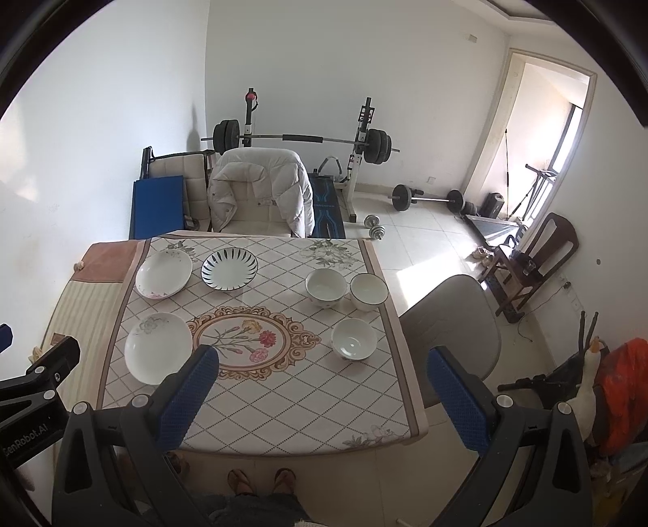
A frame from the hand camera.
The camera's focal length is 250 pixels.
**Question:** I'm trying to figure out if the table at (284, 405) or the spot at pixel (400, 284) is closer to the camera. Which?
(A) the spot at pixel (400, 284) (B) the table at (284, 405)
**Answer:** B

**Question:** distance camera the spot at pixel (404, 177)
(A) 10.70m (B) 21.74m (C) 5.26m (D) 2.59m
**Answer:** D

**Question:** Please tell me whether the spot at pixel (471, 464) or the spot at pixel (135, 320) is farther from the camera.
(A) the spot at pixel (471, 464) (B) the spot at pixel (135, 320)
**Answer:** A

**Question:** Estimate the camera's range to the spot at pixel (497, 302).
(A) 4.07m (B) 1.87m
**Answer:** B

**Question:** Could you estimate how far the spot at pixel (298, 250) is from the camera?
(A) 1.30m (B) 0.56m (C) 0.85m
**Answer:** C

